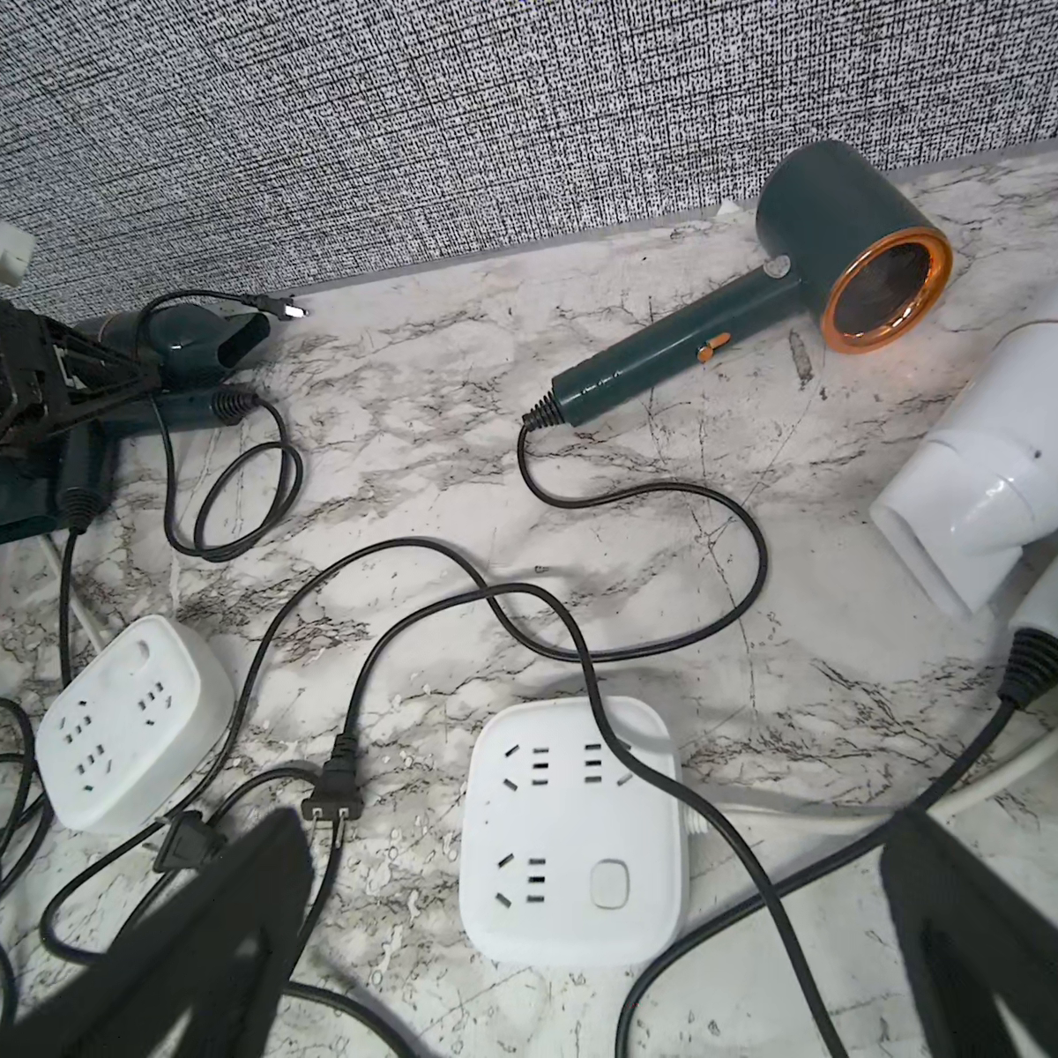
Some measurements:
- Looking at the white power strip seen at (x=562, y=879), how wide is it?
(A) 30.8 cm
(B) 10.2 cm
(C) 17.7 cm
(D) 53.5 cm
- B
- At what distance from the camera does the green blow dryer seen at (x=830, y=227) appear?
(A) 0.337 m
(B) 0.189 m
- A
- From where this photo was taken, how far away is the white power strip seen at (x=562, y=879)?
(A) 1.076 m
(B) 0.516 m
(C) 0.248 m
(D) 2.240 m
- C
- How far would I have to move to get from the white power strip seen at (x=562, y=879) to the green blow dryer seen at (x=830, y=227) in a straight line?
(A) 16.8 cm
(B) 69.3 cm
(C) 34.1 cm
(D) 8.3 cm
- C
